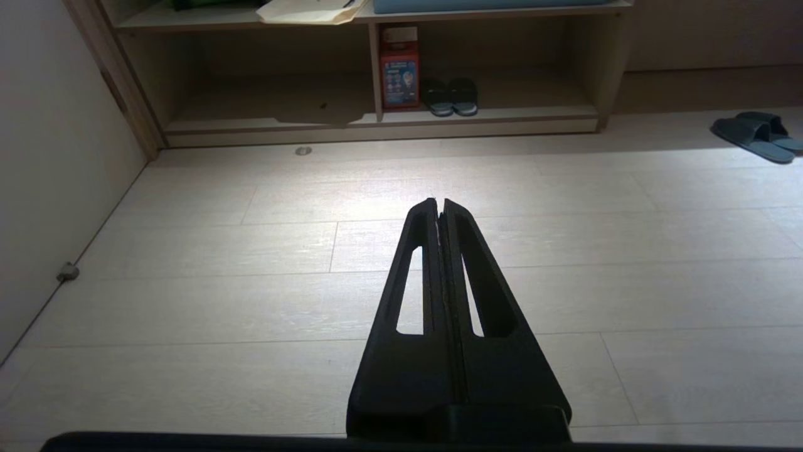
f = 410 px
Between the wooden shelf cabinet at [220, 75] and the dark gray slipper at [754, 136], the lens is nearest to the dark gray slipper.
